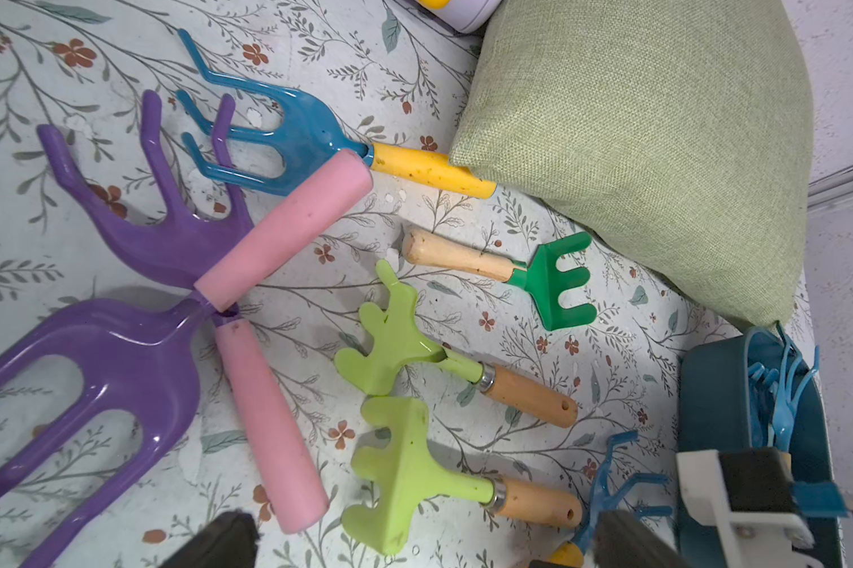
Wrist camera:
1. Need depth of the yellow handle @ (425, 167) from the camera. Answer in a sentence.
The camera sees the yellow handle @ (425, 167) at a depth of 26.2 centimetres.
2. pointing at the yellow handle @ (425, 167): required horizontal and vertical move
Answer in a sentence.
In its own frame, the gripper should go toward the yellow handle @ (425, 167) by 0.6 centimetres left and 5.6 centimetres up.
